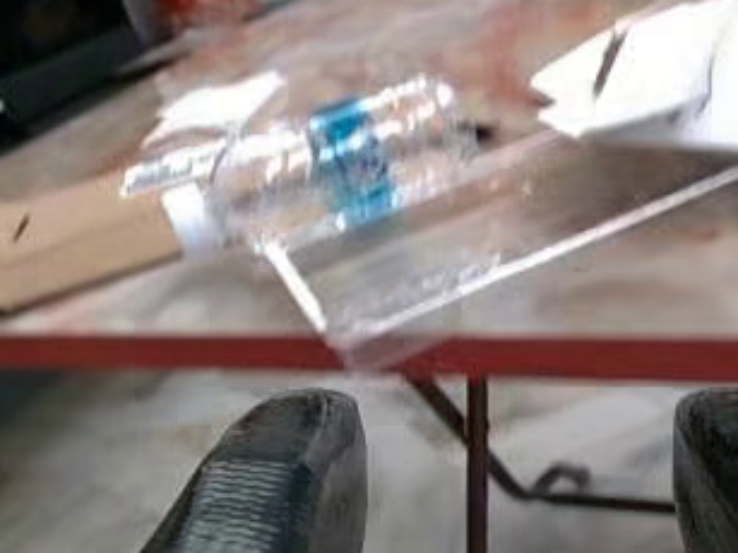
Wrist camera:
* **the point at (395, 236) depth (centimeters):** 40
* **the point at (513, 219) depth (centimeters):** 38
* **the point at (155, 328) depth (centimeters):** 40
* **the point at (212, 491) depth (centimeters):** 7
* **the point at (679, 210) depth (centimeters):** 36
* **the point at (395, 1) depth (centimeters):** 91
